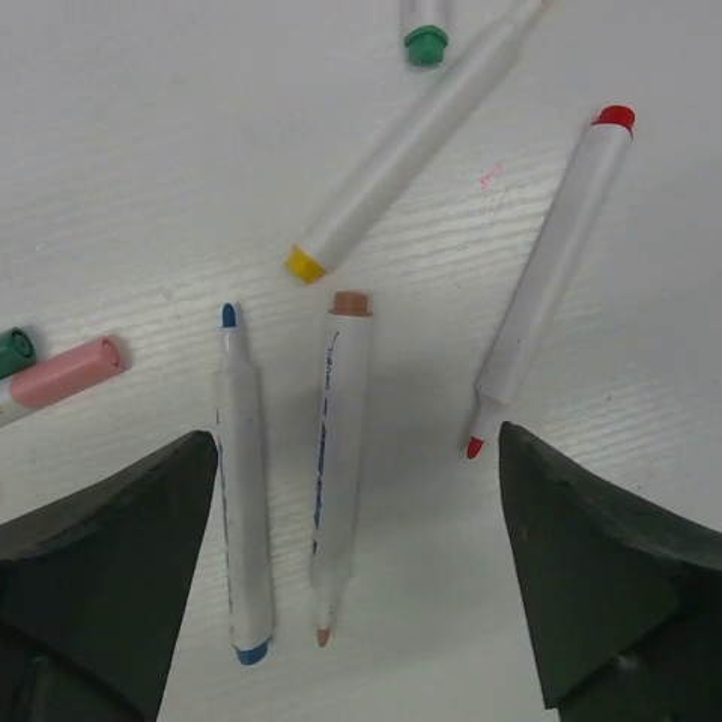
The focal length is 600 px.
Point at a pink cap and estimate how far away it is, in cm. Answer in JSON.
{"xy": [94, 361], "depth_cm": 17.6}
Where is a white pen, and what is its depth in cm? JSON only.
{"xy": [238, 387], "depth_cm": 18.3}
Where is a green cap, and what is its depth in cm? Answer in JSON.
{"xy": [3, 354], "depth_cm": 17.4}
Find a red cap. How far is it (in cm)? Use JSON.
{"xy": [615, 113], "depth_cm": 17.3}
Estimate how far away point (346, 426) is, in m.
0.185
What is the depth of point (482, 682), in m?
0.197
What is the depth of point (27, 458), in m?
0.186
